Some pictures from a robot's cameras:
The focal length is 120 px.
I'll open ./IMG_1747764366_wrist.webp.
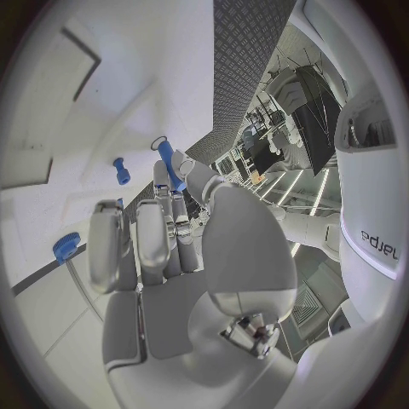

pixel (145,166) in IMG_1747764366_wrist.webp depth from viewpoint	15.5 cm
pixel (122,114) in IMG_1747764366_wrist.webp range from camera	6.3 cm
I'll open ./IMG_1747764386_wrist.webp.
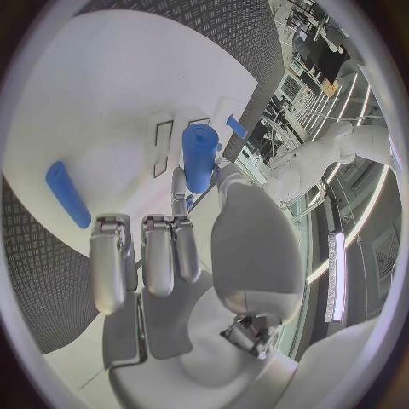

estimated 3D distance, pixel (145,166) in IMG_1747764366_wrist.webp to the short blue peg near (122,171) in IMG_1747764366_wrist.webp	5.9 cm
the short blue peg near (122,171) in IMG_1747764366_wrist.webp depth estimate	10.0 cm
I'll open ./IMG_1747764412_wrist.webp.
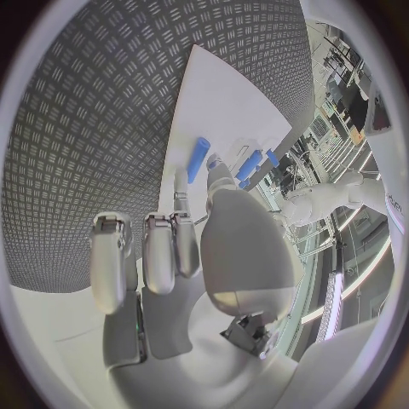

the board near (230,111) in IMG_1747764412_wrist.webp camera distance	11.0 cm
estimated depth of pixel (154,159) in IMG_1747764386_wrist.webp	11.2 cm
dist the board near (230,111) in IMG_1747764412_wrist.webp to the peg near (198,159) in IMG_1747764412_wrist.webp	5.8 cm
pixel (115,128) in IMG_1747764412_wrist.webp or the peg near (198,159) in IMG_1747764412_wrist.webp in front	Pixel (115,128) in IMG_1747764412_wrist.webp
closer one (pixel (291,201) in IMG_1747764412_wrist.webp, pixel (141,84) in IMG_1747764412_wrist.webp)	Pixel (141,84) in IMG_1747764412_wrist.webp
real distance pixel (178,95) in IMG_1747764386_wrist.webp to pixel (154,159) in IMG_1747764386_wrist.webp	5.8 cm
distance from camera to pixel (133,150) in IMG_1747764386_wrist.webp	9.2 cm
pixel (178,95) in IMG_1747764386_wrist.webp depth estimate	9.1 cm
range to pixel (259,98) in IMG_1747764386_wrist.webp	29.0 cm
